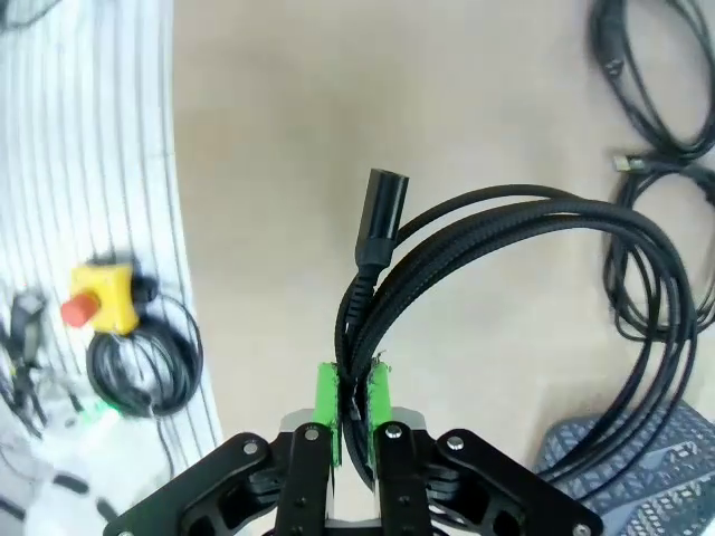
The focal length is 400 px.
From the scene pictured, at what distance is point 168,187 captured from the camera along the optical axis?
406 millimetres

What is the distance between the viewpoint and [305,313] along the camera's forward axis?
0.300 meters

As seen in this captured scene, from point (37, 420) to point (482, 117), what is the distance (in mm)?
729

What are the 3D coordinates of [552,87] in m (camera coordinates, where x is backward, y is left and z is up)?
(-0.244, -0.140, 0.135)

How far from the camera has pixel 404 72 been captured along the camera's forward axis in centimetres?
24.3

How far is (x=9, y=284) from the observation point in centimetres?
44.1

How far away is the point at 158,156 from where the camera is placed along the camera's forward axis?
39.5 centimetres

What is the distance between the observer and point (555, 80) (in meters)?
0.242

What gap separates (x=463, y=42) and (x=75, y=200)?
45.9cm

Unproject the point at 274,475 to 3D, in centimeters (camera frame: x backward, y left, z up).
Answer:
(-9.7, 2.2, -5.2)

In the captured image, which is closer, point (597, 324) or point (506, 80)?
point (506, 80)

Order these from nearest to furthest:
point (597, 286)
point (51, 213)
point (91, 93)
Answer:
point (597, 286) < point (91, 93) < point (51, 213)

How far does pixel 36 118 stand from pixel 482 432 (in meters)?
0.628

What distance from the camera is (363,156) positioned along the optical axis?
10.33 inches

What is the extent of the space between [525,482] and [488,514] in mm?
14

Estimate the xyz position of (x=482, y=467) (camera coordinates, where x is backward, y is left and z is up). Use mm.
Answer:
(-91, -31, -48)

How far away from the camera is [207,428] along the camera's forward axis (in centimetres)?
50.1

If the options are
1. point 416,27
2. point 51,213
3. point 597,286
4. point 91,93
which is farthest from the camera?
point 51,213

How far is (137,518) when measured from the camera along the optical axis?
71 millimetres

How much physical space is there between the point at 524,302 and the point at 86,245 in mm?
492

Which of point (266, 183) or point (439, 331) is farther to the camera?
point (439, 331)

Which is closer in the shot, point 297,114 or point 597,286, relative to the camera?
point 297,114

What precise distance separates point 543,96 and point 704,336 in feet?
1.023
